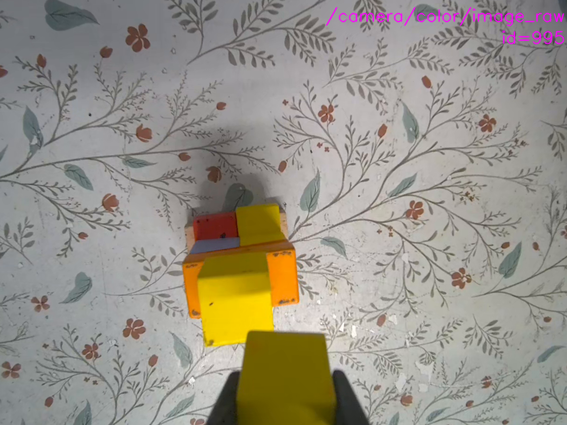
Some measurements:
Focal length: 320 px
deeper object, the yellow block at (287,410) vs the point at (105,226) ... the point at (105,226)
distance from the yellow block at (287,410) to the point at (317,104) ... 0.209 m
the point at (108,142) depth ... 0.227 m
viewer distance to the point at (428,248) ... 0.274 m
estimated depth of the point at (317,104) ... 0.243 m
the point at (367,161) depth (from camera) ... 0.255 m
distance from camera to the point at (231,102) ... 0.234 m
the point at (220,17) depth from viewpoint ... 0.224 m
